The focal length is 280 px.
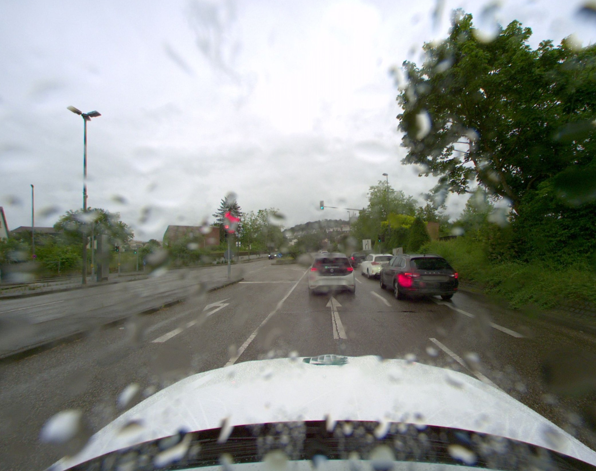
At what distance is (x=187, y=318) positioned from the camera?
679 cm

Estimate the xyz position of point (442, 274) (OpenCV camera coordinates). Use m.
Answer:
(4.20, 1.13, 7.70)

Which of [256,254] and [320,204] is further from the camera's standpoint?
[256,254]

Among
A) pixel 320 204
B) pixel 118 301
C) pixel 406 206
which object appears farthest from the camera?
pixel 406 206

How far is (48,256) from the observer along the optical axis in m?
35.3

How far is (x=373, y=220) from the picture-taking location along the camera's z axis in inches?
2112

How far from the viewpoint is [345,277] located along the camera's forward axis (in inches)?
380

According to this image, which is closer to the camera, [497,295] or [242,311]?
[242,311]

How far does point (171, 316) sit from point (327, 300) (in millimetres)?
4794

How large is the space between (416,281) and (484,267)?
163 inches

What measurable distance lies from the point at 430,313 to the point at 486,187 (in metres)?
6.89

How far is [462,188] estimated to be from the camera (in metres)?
14.4

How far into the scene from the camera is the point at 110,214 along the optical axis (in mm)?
73556

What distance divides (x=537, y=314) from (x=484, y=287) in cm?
293

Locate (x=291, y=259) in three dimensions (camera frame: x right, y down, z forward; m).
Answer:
(-0.80, 3.15, 36.65)

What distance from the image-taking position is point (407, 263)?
26.6 feet

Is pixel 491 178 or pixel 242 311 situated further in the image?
pixel 491 178

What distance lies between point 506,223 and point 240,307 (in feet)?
33.8

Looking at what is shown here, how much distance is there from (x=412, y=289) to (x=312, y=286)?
11.5 feet

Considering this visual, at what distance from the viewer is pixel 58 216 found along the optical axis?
70025 millimetres

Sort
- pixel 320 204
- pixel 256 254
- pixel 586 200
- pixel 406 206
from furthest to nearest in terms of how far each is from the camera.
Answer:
pixel 256 254 → pixel 406 206 → pixel 320 204 → pixel 586 200

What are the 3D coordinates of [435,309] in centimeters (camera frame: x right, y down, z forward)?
(394, 209, 756)

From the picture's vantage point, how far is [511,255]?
9.62 meters
